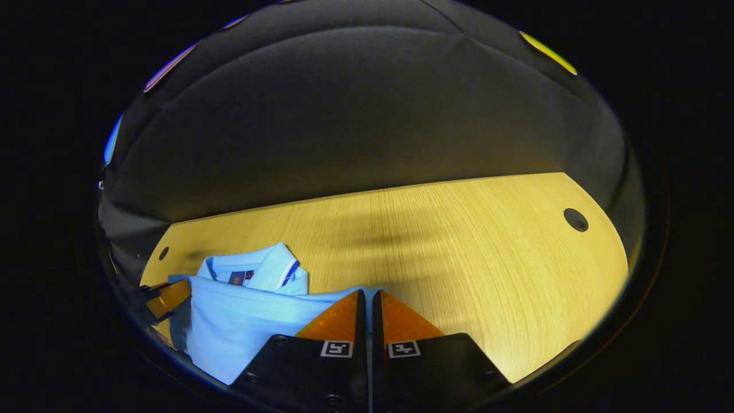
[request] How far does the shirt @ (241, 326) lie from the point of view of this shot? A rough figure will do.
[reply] Around 12 centimetres.
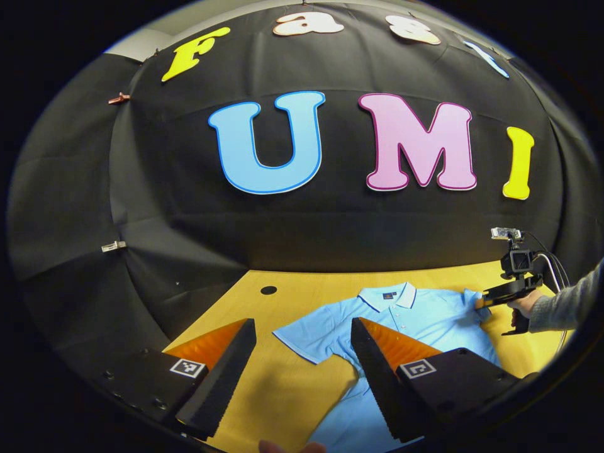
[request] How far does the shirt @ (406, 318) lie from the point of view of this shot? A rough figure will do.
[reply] Around 38 centimetres.
